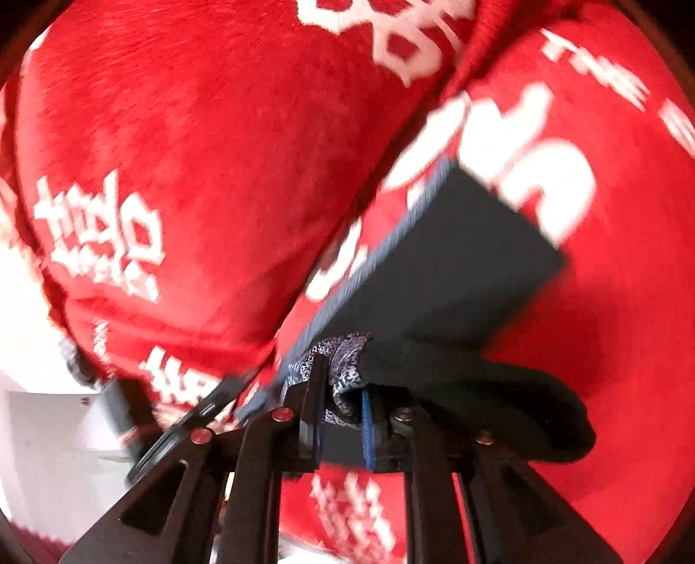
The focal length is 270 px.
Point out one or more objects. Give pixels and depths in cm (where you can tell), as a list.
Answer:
- white floor (34, 411)
- black cloth (456, 260): 19.3 cm

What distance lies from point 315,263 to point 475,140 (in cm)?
27.4

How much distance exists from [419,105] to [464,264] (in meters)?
0.174

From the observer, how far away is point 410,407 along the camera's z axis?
78 millimetres

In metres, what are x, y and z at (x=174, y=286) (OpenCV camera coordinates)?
(-0.253, -0.014, 0.347)

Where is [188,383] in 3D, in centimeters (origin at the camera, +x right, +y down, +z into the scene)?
(-41.2, 23.6, 60.5)

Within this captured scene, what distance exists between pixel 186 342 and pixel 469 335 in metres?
0.547

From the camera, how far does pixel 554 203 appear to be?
0.131 metres

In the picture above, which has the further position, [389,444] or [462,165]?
[462,165]

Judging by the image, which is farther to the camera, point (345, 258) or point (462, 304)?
point (345, 258)

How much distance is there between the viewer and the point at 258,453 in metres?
0.060

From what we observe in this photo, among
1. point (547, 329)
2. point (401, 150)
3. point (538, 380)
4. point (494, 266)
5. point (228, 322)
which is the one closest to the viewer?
point (538, 380)

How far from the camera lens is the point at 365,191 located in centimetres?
30.2

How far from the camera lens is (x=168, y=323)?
43.2 cm

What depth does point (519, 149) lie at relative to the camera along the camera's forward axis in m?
0.147

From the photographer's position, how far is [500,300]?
16.5 cm

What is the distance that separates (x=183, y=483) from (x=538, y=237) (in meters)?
0.214

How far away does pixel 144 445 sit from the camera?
0.507 ft
